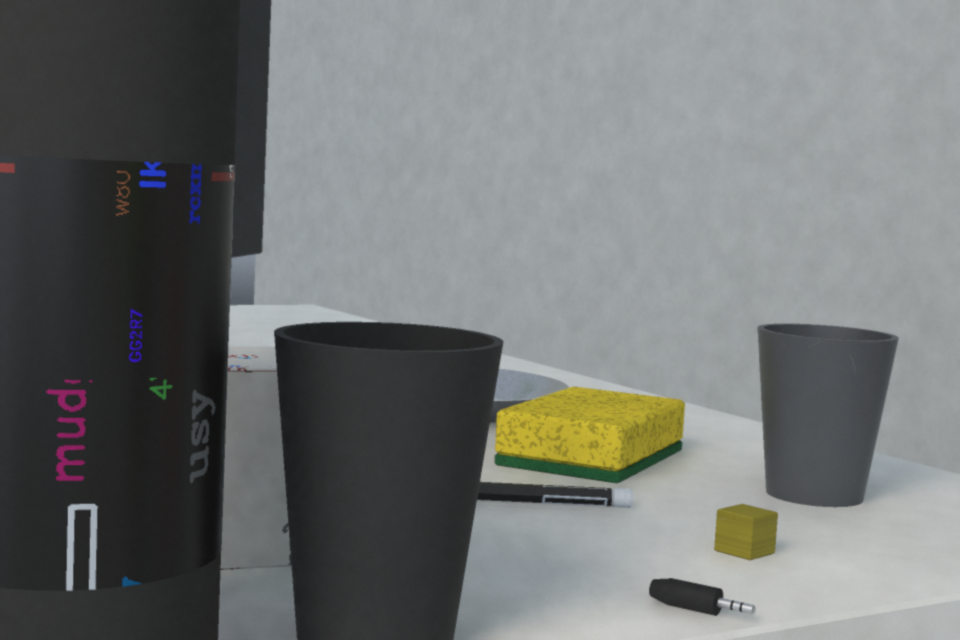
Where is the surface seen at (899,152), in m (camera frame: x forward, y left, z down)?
(3.299, -0.955, -0.381)

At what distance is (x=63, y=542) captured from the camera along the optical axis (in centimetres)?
38.6

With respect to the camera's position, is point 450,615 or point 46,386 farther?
point 450,615

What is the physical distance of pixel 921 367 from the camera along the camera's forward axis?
10.716 ft

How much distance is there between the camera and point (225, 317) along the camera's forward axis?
16.54 inches

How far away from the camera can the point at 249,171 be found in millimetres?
1082

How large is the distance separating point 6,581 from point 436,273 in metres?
4.381

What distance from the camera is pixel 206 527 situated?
417 millimetres

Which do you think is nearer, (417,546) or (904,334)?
(417,546)

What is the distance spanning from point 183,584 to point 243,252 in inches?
27.21

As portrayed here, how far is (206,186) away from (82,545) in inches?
4.05

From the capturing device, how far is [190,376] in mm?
403

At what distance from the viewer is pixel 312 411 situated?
0.449 m

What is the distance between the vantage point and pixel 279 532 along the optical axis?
0.558m

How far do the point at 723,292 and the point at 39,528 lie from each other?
135.53 inches

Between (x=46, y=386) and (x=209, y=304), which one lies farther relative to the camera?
(x=209, y=304)

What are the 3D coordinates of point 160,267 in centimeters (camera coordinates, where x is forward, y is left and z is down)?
(39.0, 8.6, -1.4)
